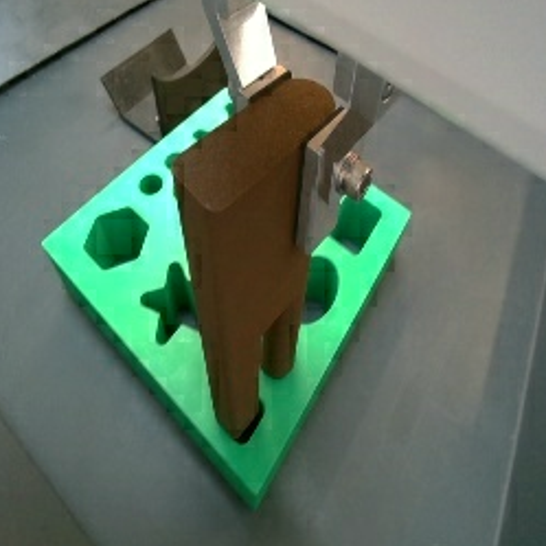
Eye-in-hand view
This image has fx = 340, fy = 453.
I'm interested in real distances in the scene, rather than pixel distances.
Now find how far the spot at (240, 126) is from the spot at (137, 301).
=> 174 mm
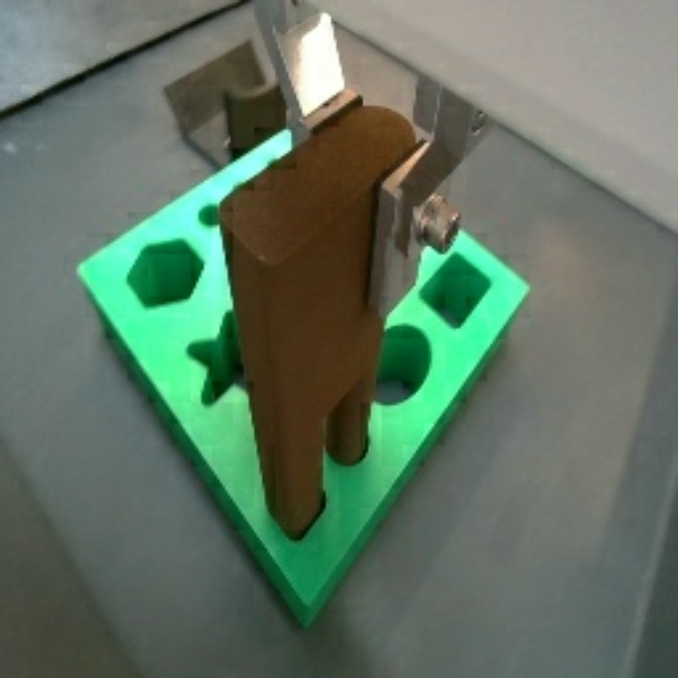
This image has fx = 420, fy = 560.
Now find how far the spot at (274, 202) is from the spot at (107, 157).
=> 386 mm
